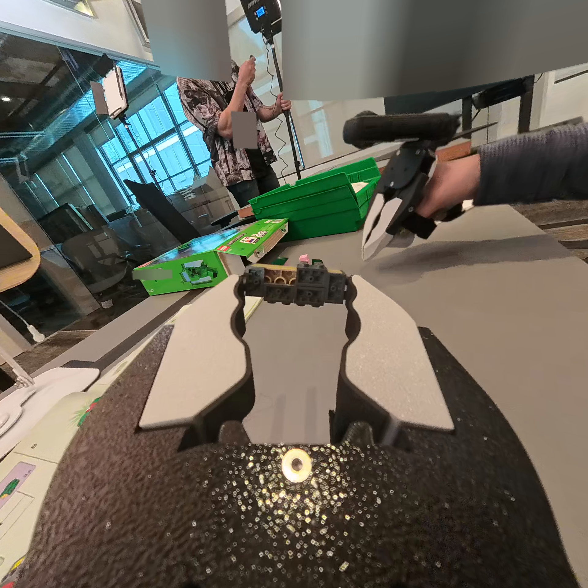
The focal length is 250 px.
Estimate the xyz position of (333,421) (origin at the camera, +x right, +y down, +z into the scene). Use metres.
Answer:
(0.028, 0.093, 0.179)

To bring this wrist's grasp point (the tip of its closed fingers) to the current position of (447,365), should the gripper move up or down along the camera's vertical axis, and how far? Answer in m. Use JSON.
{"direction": "down", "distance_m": 0.031}

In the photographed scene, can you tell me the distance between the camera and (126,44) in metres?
2.639

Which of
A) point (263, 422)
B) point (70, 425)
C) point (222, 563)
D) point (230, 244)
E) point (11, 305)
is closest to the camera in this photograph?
point (222, 563)

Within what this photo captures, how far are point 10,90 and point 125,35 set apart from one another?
194.5cm

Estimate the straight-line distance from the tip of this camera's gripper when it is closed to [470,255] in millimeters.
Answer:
292

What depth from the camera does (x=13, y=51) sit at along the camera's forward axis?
2.673 meters

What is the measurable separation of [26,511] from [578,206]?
2787mm

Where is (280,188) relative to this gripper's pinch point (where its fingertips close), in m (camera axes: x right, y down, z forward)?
(-0.043, -0.315, 0.612)

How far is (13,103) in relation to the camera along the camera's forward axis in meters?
3.401

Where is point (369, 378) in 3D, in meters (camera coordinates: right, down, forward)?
(0.022, 0.025, 0.072)

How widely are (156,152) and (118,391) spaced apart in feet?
20.171

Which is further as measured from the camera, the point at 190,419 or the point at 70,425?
the point at 70,425

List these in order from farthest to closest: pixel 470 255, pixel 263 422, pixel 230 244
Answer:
pixel 230 244
pixel 470 255
pixel 263 422

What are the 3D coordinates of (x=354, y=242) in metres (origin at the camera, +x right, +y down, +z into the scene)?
(0.124, -0.106, 0.504)

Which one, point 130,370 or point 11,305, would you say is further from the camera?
point 11,305

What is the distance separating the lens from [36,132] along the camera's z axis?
147.62 inches

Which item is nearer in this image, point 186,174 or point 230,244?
point 230,244

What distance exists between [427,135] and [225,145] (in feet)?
5.379

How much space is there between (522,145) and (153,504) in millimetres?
384

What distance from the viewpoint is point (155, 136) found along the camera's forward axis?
466.7 cm

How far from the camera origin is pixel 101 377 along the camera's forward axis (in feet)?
1.120

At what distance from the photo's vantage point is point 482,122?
2.887 metres

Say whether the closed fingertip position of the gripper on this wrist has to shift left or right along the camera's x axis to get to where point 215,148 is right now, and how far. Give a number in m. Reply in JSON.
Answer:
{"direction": "left", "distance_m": 0.512}

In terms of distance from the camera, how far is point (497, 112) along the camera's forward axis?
9.015 feet

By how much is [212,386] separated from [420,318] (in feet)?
0.762

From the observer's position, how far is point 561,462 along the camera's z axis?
124 millimetres
